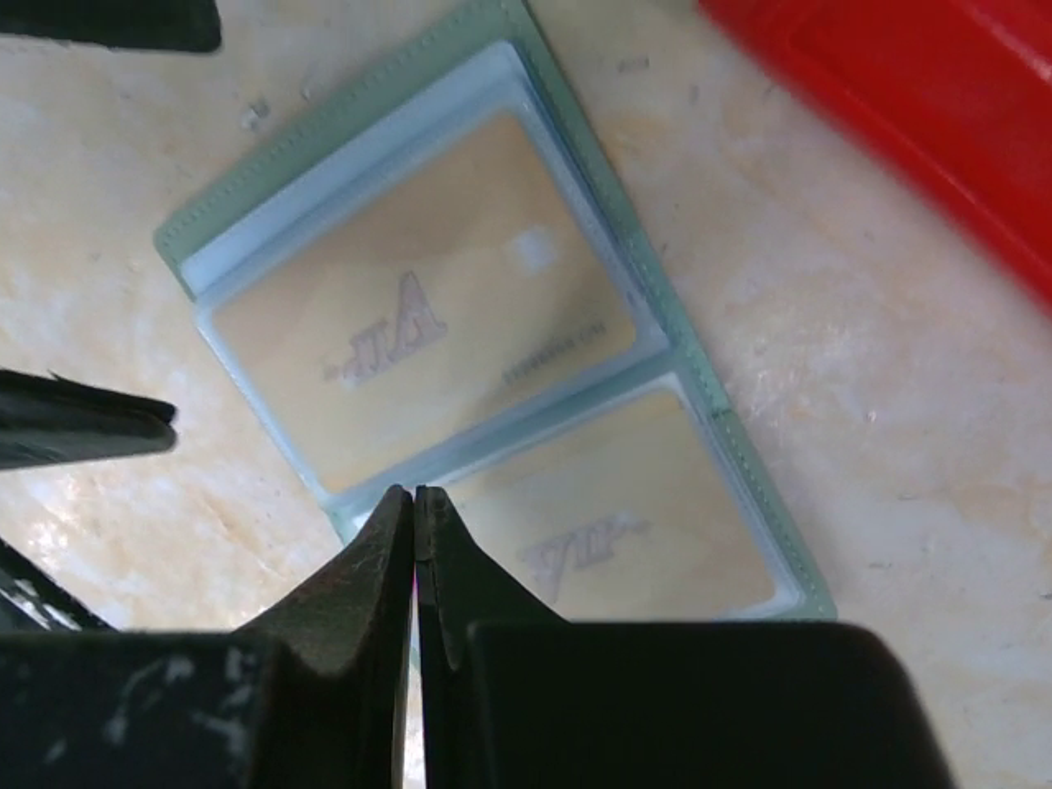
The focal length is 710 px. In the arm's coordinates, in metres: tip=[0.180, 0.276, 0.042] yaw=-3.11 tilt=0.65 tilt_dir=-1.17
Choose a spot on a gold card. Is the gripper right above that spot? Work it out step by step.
Gold card: at (447, 304)
Going straight down, the gripper lands at: (449, 454)
Error right in the picture ≈ -0.001 m
Error up in the picture ≈ 0.037 m
Picture right, in the arm's axes = (cos(yaw), sin(yaw)) = (cos(-3.11), sin(-3.11)) = (-1.000, -0.032)
Picture up, in the arm's axes = (-sin(yaw), cos(yaw)) = (0.032, -1.000)
Move = error right · picture right + error up · picture up = -0.001 · (-1.000, -0.032) + 0.037 · (0.032, -1.000) = (0.002, -0.037) m
New position = tip + move = (0.180, 0.276) + (0.002, -0.037) = (0.182, 0.239) m
Distance to move = √(0.002² + (-0.037)²) = 0.037 m
Lined up (within 0.02 m)? 0.037 ≥ 0.02, so no
